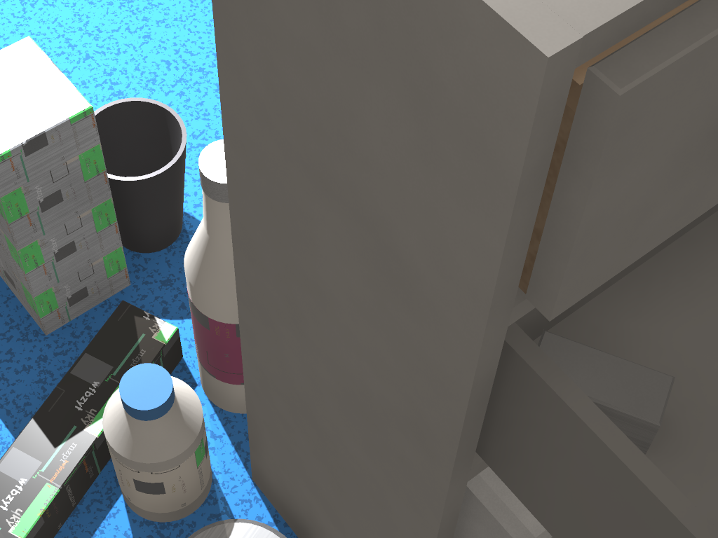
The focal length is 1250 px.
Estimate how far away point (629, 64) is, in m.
0.325
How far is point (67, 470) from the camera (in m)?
0.762
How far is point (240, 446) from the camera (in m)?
0.819
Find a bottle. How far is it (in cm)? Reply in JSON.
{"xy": [158, 444], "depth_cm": 71.2}
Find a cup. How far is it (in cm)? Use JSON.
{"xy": [142, 151], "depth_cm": 88.9}
